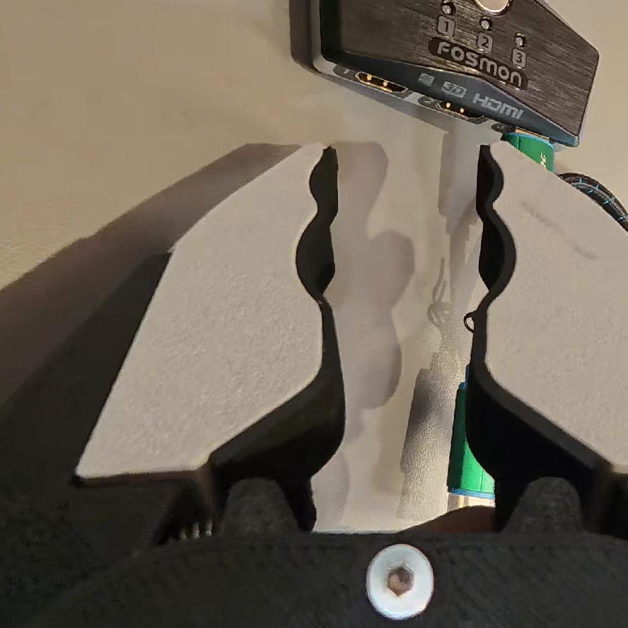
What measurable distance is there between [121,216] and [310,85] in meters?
0.060

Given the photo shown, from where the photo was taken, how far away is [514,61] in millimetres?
153

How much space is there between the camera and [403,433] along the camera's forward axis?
0.167 m

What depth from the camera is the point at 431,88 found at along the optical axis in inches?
5.78

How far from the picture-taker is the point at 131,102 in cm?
12.5

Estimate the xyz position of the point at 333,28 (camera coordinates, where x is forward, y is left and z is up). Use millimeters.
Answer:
(136, -5, 74)

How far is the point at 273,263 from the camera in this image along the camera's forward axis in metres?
0.094

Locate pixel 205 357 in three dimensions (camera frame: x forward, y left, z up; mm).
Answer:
(82, 13, -4)

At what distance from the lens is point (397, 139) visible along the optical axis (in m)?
0.165

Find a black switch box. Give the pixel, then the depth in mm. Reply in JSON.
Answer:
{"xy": [454, 22], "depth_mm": 143}

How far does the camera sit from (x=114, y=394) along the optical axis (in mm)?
80

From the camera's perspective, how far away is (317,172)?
114 mm
